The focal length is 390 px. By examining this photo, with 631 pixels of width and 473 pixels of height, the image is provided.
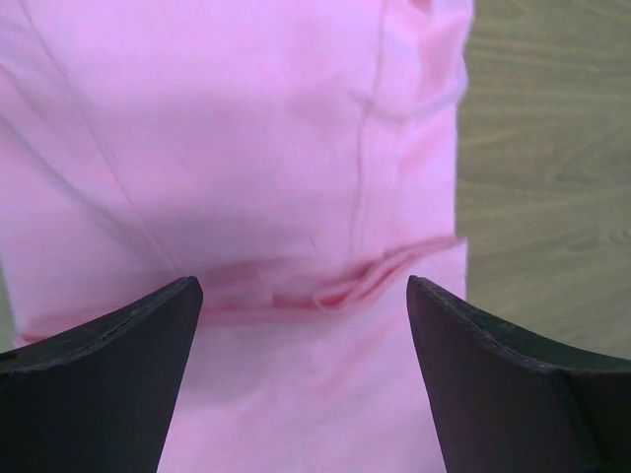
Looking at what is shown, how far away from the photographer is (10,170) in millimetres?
141

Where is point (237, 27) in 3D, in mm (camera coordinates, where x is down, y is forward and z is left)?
(-94, 167, 35)

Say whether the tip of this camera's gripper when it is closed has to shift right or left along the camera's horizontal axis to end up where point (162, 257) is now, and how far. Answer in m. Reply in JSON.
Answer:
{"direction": "left", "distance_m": 0.063}

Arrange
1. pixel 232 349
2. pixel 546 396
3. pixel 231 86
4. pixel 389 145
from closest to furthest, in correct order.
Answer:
1. pixel 546 396
2. pixel 231 86
3. pixel 232 349
4. pixel 389 145

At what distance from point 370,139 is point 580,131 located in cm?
19.1

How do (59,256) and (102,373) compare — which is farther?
(59,256)

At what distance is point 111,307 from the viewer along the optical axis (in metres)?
0.164

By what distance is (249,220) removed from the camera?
185 mm

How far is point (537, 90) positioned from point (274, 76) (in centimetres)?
19.0

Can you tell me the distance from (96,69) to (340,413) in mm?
213

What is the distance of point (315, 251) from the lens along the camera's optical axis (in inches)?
8.03

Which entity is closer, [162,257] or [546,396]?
[546,396]

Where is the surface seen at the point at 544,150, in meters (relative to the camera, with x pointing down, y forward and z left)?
(-0.066, 0.274, -0.162)

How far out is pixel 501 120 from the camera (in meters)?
0.249

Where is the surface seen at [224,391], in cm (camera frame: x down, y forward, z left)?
(7.6, 19.4, 4.7)

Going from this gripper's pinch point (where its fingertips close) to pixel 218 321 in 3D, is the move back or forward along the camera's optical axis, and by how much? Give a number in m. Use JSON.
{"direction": "forward", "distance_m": 0.036}

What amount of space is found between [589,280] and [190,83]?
34.7cm

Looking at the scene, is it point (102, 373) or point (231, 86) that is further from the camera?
point (231, 86)

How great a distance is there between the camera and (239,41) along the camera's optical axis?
0.169 meters

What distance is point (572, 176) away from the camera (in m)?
0.293

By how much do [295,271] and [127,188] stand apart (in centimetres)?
8.7

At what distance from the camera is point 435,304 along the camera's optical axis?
11.6cm

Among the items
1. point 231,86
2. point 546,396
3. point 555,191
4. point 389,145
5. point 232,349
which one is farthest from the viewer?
point 555,191

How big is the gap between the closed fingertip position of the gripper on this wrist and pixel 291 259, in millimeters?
50

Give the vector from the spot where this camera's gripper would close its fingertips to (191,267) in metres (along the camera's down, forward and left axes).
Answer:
(-0.005, 0.027, 0.052)

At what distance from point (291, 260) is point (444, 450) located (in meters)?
0.113

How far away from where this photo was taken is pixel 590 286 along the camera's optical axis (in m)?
0.332
